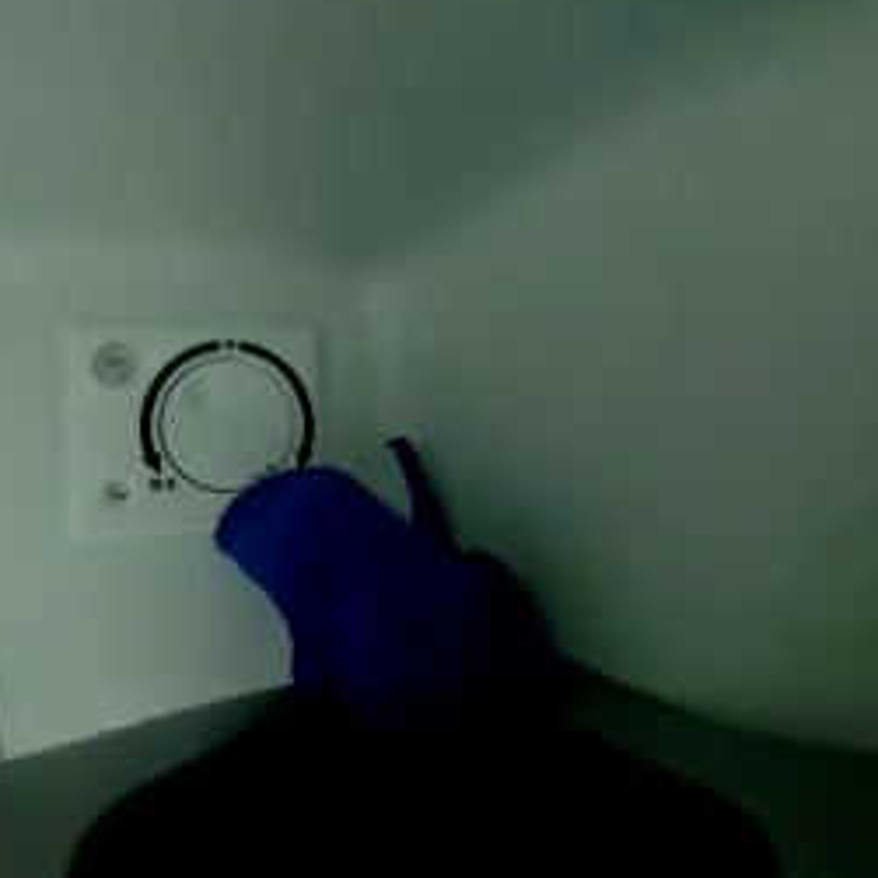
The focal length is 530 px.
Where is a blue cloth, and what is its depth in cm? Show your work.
Location: (337, 578)
Edges: (312, 465), (458, 717)
Apparent span = √((458 - 312)² + (717 - 465)²) = 291 px
Physical span ≈ 5.5 cm
Depth = focal length × physical span / apparent span = 530 × 5.5 / 291 = 10.0 cm
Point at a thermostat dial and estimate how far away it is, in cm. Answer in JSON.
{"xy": [225, 421], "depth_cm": 13.2}
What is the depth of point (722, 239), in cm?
6.6
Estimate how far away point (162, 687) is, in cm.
12.1
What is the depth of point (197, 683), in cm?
12.5
